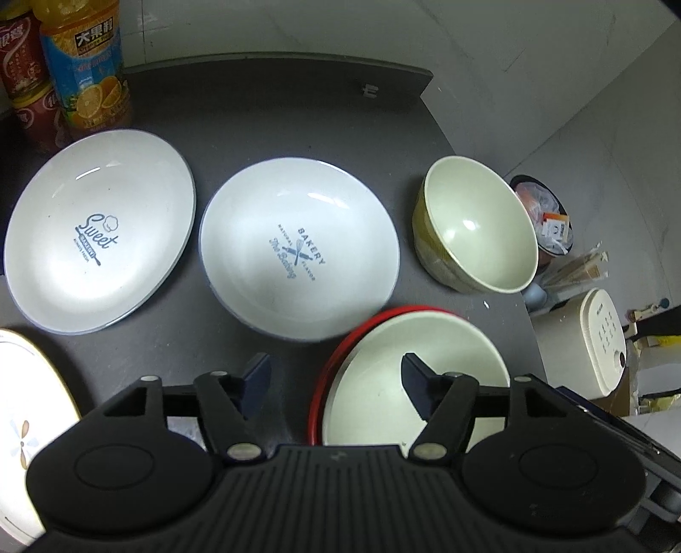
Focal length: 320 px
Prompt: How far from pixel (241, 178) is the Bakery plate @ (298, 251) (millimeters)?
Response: approx. 83 mm

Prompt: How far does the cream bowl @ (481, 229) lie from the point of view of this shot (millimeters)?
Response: approx. 339 mm

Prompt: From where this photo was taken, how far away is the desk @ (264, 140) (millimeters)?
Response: approx. 313 mm

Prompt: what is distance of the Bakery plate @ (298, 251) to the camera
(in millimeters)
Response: approx. 278 mm

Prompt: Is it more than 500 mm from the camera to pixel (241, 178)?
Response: no

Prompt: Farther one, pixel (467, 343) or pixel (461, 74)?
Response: pixel (461, 74)

